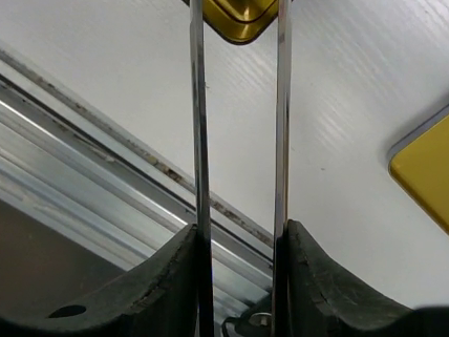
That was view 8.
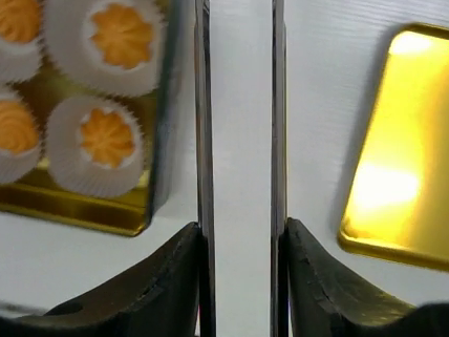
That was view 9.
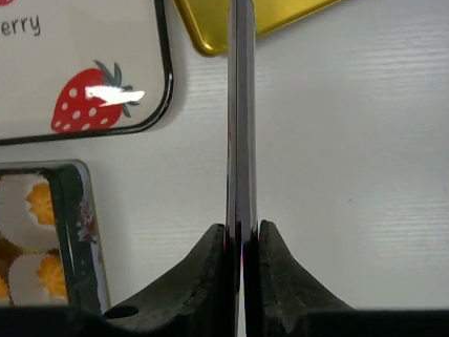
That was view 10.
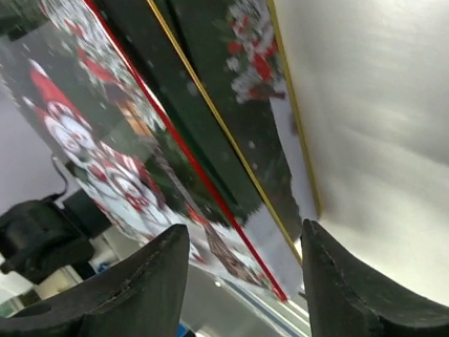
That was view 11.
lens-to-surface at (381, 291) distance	81 mm
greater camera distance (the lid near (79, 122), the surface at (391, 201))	the lid near (79, 122)
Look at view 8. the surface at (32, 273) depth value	426 mm
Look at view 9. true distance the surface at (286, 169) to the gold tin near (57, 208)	167 mm
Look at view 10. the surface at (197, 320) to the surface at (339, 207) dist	293 mm
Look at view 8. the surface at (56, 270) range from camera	420 mm
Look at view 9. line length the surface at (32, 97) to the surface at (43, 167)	49 mm
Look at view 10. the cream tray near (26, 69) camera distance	395 mm
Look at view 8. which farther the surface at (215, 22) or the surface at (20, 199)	the surface at (20, 199)
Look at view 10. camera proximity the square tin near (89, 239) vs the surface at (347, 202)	the surface at (347, 202)
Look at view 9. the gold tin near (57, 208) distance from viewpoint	301 mm
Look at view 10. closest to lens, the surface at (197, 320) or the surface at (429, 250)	the surface at (197, 320)
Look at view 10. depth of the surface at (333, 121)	330 mm
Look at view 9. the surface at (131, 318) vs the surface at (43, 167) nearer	the surface at (131, 318)
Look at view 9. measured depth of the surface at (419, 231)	315 mm
